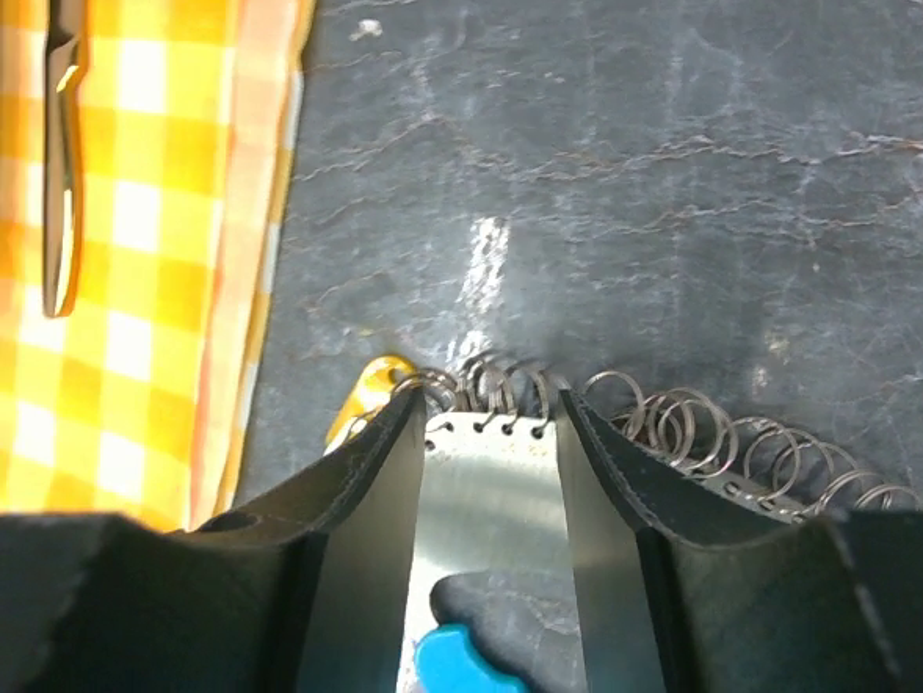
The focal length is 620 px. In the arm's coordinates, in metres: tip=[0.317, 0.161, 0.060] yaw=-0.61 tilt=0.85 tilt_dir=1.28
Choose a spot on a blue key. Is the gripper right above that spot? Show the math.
Blue key: pixel (450, 665)
Where the gripper would land: (542, 373)
Error right in the image ≈ -0.032 m
Error up in the image ≈ -0.101 m
Image right, in the arm's axes = (cos(yaw), sin(yaw)) = (cos(-0.61), sin(-0.61)) = (0.820, -0.573)
Image up, in the arm's axes = (-sin(yaw), cos(yaw)) = (0.573, 0.820)
Move = error right · image right + error up · image up = -0.032 · (0.820, -0.573) + (-0.101) · (0.573, 0.820) = (-0.084, -0.064) m
Goal = tip + move = (0.317, 0.161) + (-0.084, -0.064) = (0.233, 0.097) m
Length of the move = √((-0.084)² + (-0.064)²) = 0.106 m
Lined up (within 0.02 m)? 0.106 ≥ 0.02, so no
